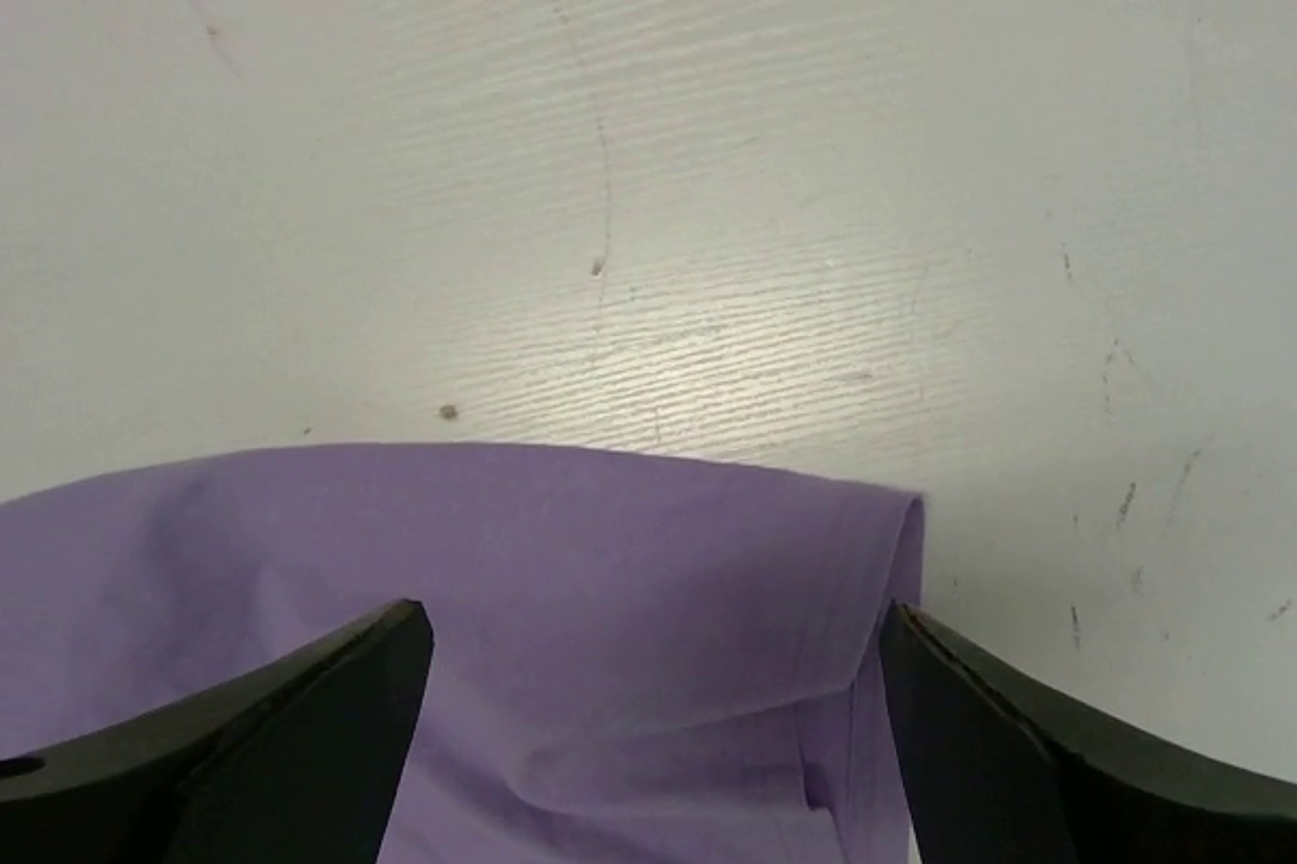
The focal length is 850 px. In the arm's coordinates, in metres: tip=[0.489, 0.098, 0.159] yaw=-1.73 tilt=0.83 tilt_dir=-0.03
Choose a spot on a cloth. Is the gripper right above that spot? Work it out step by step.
Cloth: pixel (649, 834)
Spot straight below the gripper: (730, 552)
Gap right in the image ≈ -0.028 m
Gap up in the image ≈ -0.103 m
Image right, in the arm's axes = (cos(yaw), sin(yaw)) = (cos(-1.73), sin(-1.73)) = (-0.159, -0.987)
Image up, in the arm's axes = (-sin(yaw), cos(yaw)) = (0.987, -0.159)
Move = gap right × image right + gap up × image up = -0.028 × (-0.159, -0.987) + (-0.103) × (0.987, -0.159) = (-0.097, 0.044) m
Goal = tip + move = (0.489, 0.098) + (-0.097, 0.044) = (0.392, 0.142) m
Length of the move = √((-0.097)² + 0.044²) = 0.107 m
Lined up (within 0.02 m)? 0.107 ≥ 0.02, so no
